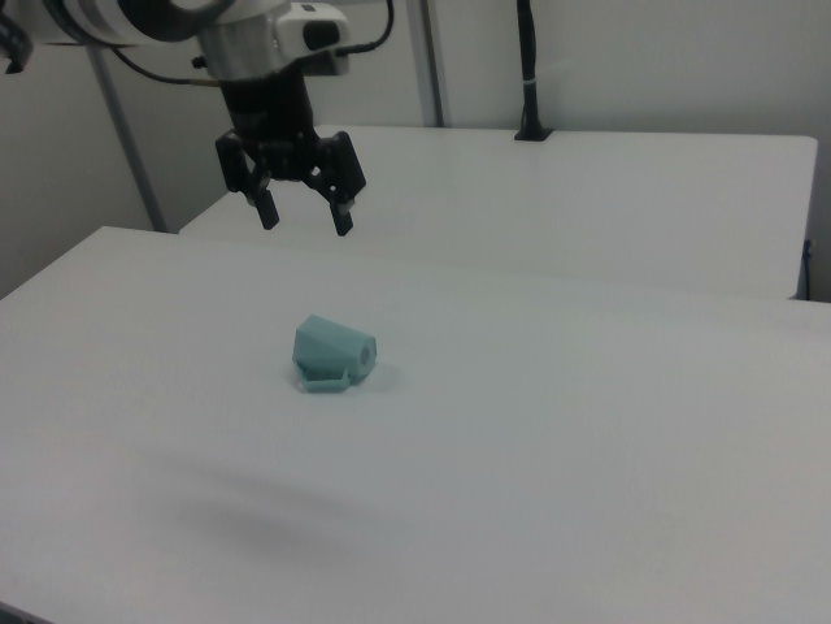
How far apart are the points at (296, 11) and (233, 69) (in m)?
0.078
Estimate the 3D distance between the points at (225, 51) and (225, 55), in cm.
0.3
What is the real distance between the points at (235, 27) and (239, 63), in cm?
2.9
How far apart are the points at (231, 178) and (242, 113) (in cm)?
10.5
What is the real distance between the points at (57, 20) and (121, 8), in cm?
8.2
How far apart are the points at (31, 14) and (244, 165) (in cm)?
24.5
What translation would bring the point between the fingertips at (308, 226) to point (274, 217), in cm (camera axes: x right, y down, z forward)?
-3.8, -1.2, 1.8
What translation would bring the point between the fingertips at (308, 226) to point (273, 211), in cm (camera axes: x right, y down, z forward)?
-3.9, -1.8, 1.5
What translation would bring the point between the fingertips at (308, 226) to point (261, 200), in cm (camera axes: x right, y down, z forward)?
-4.7, -2.6, -0.3
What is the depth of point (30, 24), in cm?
61.2
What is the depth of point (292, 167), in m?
0.745
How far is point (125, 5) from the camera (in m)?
0.560
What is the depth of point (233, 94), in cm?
69.8
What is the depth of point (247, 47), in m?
0.662
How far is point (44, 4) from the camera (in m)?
0.603
